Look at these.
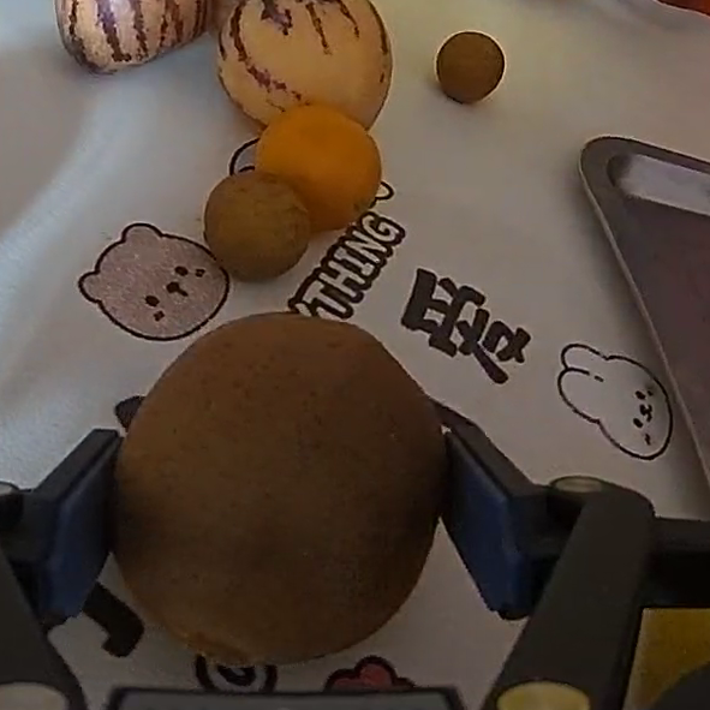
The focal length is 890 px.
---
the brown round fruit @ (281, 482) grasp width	49 millimeters
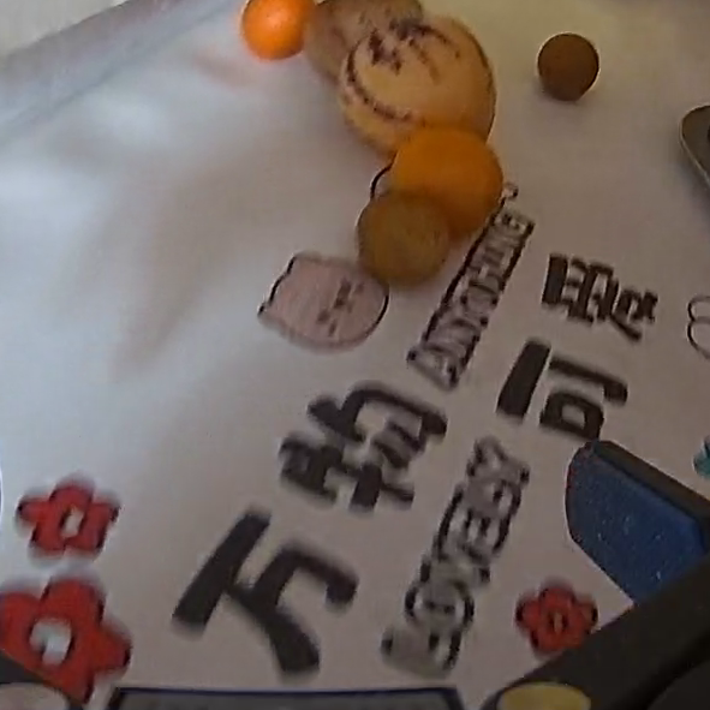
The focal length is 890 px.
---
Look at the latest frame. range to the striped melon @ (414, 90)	283 millimeters
